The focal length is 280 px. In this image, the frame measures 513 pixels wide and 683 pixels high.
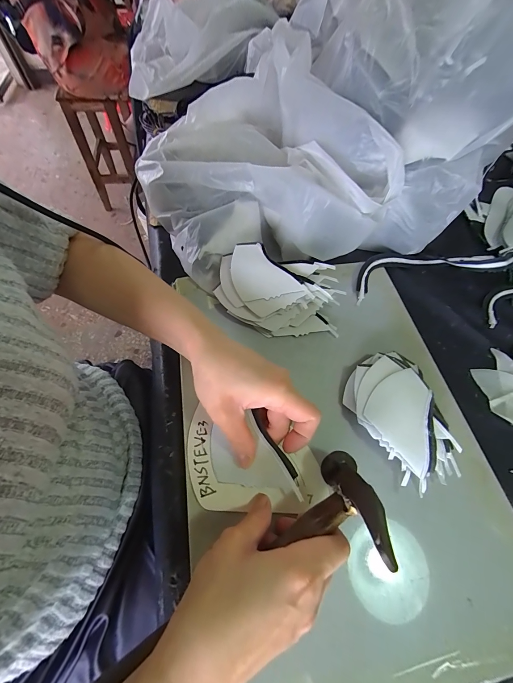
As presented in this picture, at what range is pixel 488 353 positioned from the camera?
0.36 meters

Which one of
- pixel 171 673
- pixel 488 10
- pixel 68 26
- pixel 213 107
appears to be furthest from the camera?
pixel 68 26

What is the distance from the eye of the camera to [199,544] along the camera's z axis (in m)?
0.23

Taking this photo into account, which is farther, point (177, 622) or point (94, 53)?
point (94, 53)

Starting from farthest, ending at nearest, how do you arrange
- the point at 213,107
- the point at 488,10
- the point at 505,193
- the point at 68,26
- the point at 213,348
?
the point at 68,26 > the point at 505,193 > the point at 213,107 > the point at 488,10 > the point at 213,348

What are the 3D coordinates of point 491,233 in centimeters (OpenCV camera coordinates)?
(41.7, -19.2, 48.7)

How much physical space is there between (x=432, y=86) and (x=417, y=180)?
0.301ft

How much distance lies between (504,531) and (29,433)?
1.234 feet

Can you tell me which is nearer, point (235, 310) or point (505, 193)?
point (235, 310)

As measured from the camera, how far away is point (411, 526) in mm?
250

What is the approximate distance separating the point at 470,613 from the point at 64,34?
1592 millimetres

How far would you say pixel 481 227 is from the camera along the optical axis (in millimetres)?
498

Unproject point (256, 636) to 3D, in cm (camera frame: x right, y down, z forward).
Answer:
(0.0, 15.9, 15.6)

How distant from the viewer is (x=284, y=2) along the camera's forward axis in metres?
0.84

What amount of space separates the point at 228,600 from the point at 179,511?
0.350 feet

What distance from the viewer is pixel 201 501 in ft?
0.80

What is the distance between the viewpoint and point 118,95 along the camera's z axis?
105.5 cm

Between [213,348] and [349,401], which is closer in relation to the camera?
[213,348]

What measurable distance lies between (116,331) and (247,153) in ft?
3.23

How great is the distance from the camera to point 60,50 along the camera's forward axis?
3.061ft

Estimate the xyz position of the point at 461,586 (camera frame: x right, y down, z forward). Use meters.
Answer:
(0.168, 0.201, 0.231)

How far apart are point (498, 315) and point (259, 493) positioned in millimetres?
392

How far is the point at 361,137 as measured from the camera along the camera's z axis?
1.039ft
